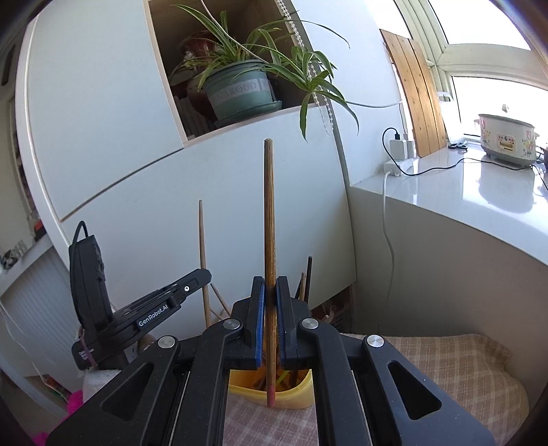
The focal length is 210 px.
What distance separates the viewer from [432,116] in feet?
1.665

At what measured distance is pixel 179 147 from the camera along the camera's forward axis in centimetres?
32.6

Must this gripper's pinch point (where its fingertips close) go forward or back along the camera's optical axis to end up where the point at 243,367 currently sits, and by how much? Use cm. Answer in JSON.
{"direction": "back", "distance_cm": 6.3}

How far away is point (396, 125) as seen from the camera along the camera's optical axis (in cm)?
47.1

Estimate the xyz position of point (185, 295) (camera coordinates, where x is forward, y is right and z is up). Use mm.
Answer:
(199, -88, -71)

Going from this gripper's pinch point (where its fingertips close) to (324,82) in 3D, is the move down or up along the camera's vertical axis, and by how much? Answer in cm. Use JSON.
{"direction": "up", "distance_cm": 21.0}

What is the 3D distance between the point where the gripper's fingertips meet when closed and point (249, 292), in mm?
374

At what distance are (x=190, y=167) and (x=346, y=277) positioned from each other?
0.518m

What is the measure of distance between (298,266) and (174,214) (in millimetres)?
311

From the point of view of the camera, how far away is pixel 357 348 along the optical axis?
6.8 centimetres

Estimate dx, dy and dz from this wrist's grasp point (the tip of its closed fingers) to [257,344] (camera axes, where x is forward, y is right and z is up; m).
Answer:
(-0.058, -0.006, -0.008)

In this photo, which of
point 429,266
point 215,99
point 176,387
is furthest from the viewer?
point 215,99

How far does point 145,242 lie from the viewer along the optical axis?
35.4cm

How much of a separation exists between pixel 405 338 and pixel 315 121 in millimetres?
465

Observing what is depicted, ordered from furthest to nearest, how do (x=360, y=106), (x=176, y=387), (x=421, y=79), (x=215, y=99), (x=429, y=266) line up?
(x=421, y=79)
(x=360, y=106)
(x=215, y=99)
(x=429, y=266)
(x=176, y=387)

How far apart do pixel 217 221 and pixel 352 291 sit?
1.667 ft

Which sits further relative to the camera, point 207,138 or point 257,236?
point 257,236

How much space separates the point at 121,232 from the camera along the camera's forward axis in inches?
12.92

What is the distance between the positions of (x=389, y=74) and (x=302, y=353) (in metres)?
0.691

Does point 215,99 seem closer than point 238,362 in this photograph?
No

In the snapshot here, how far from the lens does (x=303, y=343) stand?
72mm

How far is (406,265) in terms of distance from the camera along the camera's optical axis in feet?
1.250

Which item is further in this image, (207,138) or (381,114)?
(381,114)

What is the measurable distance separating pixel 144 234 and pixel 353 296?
25.76 inches

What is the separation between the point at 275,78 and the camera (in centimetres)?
44.3

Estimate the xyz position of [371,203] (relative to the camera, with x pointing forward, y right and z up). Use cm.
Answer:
(43.0, 22.5, 5.3)

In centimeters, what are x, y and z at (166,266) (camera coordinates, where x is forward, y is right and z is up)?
(38.5, -20.9, -7.8)
